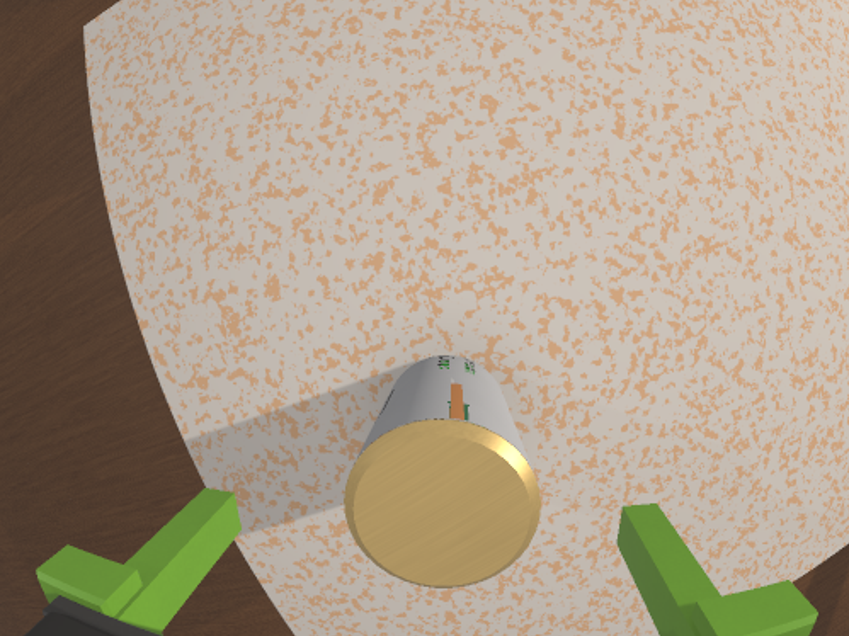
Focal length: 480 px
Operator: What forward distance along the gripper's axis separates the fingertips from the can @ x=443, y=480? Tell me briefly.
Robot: 4.3 cm from the fingertips.
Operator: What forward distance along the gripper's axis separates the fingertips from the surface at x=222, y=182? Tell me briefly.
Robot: 16.5 cm from the fingertips.
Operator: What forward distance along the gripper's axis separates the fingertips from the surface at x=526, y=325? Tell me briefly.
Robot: 16.8 cm from the fingertips.
